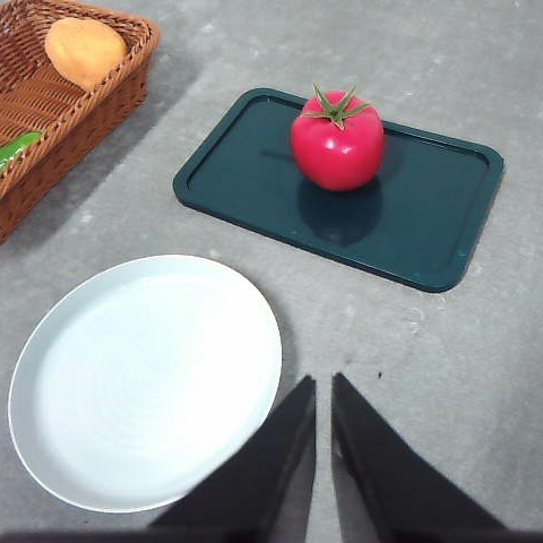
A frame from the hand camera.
The true width of the tomato is 3.0 in.
The tomato near (336, 136) and the tray near (408, 229) sit about 3.8 in from each other.
The tray near (408, 229) is at a depth of 16.6 in.
